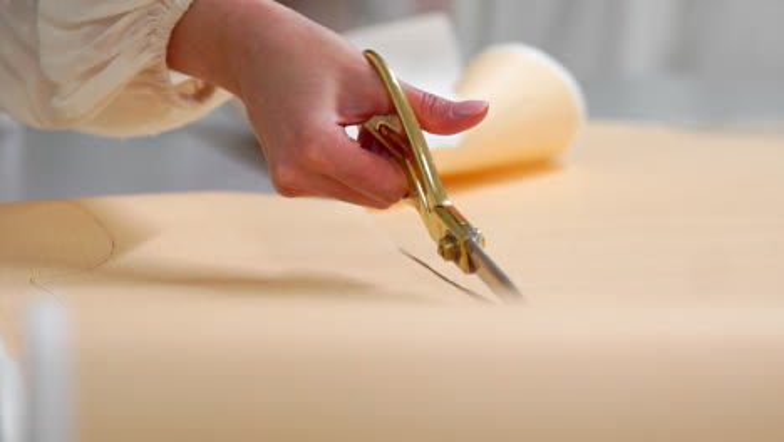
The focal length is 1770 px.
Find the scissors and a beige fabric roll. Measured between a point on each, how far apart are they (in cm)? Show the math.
Scissors: pixel (431, 188), depth ≈ 97.6 cm
Beige fabric roll: pixel (515, 111), depth ≈ 142.4 cm
Difference in the image plane ≈ 10.5 cm
Depth difference = 142.4 - 97.6 = 44.8 cm
Straight-line distance = √(difference in the image plane² + depth difference²) = √(10.5² + 44.8²) = 46.0 cm
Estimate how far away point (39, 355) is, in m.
0.753
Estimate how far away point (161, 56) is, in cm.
107.8
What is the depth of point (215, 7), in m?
1.045
